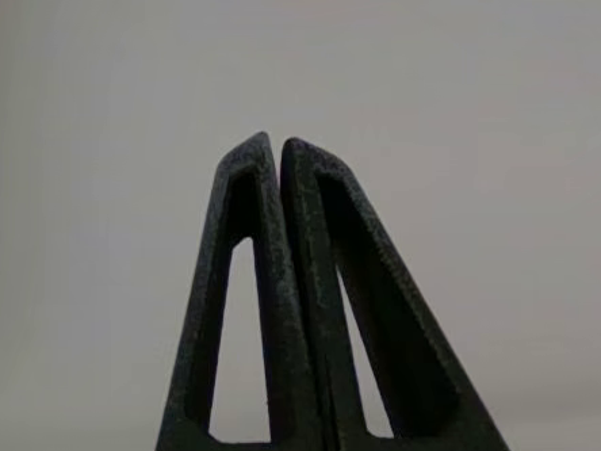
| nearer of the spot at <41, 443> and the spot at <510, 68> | spot at <41, 443> |
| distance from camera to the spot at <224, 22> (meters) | 0.275 |
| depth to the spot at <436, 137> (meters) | 0.250 |
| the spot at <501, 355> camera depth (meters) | 0.210 |
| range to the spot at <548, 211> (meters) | 0.236 |
